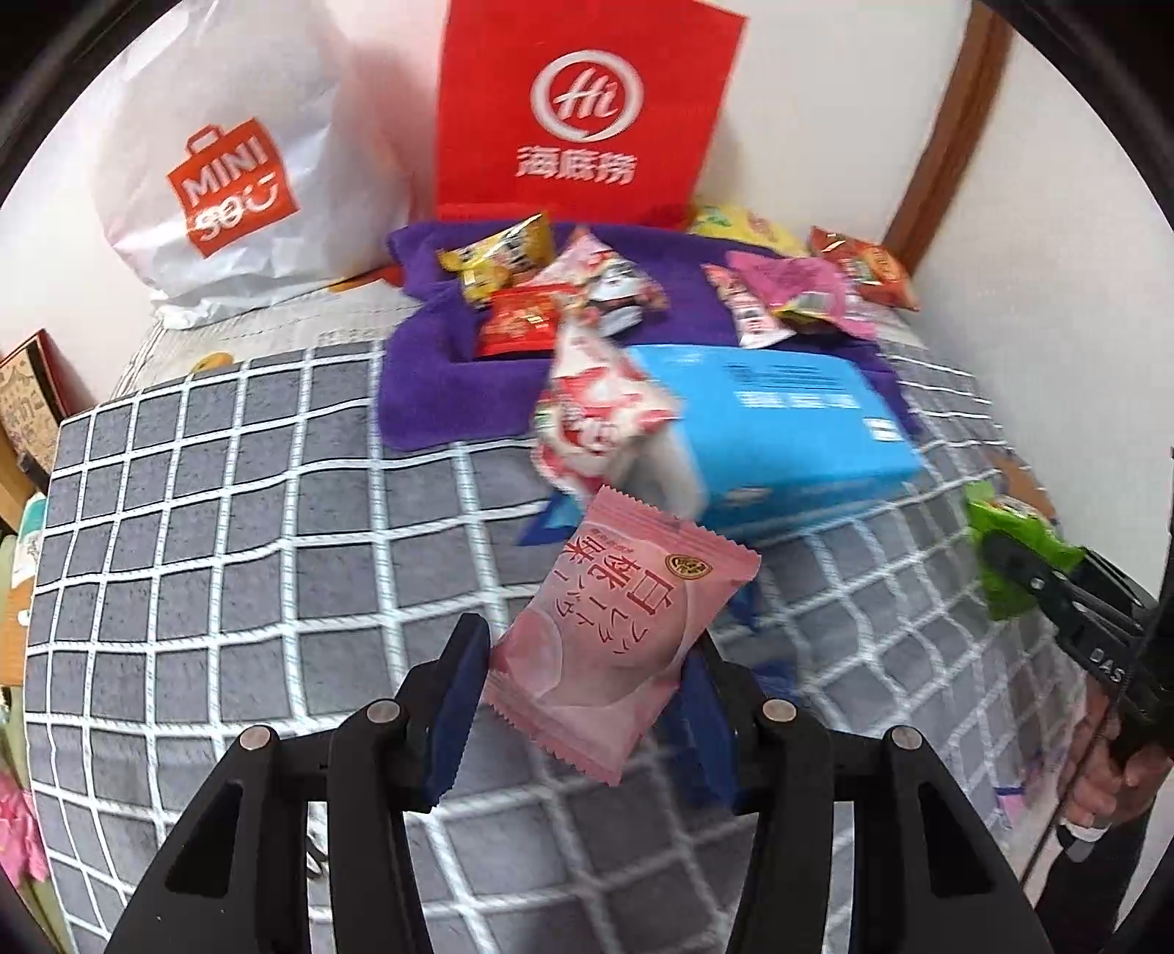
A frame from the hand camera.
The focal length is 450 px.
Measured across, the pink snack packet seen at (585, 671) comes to 40 mm.
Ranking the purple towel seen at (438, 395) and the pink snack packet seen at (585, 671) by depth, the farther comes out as the purple towel.
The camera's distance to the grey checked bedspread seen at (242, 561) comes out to 160 mm.
